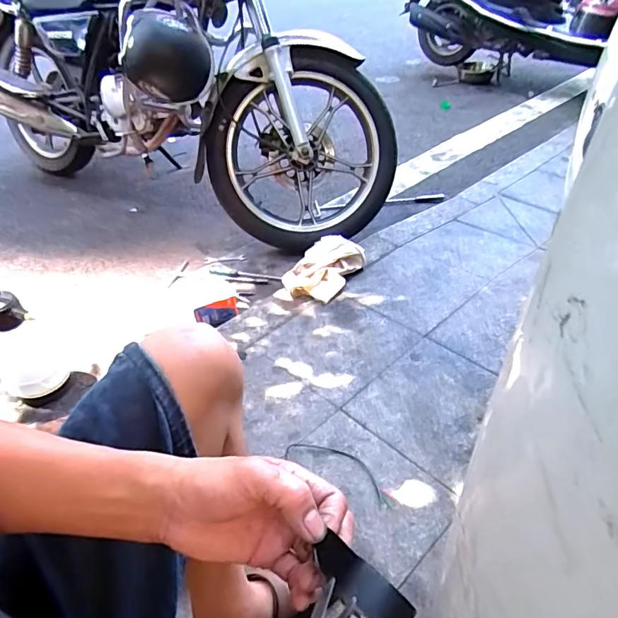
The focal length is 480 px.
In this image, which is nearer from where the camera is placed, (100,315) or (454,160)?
(100,315)

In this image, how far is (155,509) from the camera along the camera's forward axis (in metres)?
0.323

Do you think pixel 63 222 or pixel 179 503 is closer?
pixel 179 503

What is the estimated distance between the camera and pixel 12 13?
64.97 inches

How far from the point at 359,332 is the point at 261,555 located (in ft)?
2.782

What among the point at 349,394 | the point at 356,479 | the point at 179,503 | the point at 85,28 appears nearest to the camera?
the point at 179,503

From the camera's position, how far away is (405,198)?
1755 millimetres

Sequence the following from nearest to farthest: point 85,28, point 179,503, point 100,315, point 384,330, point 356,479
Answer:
point 179,503 < point 356,479 < point 384,330 < point 100,315 < point 85,28

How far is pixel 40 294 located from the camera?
1.420 metres

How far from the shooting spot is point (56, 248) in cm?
158.4

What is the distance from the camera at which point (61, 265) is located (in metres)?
1.510

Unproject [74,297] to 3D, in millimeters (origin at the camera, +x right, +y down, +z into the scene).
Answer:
(-702, -35, 1426)

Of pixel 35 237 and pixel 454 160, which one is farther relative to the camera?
pixel 454 160

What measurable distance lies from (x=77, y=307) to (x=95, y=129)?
711mm

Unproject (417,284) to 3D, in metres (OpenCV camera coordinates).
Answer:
(0.294, -0.066, 1.291)

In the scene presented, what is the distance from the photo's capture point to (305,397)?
1019 millimetres

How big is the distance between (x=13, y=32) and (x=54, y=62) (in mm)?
166

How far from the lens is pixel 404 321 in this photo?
118.6 centimetres

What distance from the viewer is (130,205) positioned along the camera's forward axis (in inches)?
70.84

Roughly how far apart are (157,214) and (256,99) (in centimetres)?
60.7

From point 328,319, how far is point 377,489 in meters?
0.471

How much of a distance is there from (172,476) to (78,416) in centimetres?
15.0

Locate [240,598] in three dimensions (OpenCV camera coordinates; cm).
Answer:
(-8.6, 36.0, 59.2)
